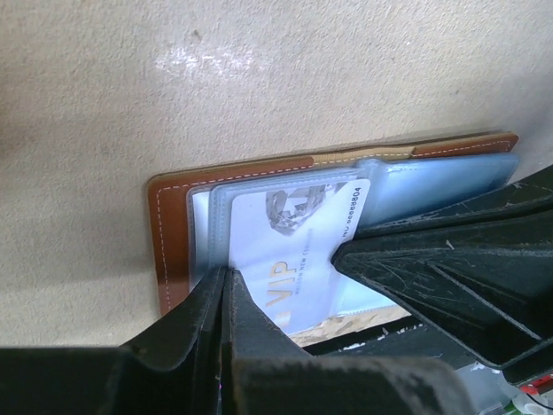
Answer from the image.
Q: Please tell me whether the spot at column 79, row 122 or the white VIP card near column 288, row 254 is farther from the camera.
A: the white VIP card near column 288, row 254
Q: How far does the camera sit from the spot at column 50, row 275? Round it.
A: about 5 inches
Q: Given the spot at column 268, row 323 and the spot at column 519, row 127, return the one closer to the camera.
A: the spot at column 268, row 323
Q: Calculate the distance from the spot at column 190, row 318 to the white VIP card near column 288, row 254. Round it.
A: about 3 inches
Q: distance camera the spot at column 190, row 318
Round it.
A: about 4 inches
Q: Estimate depth: the spot at column 315, row 173. Round it.
A: about 5 inches
Q: Is the spot at column 343, row 249 at less than 10 inches from the camera?
A: yes
Q: How far would I have to move to get from the spot at column 343, row 249 to the spot at column 268, row 323 in a straight line? Round it.
A: about 3 inches
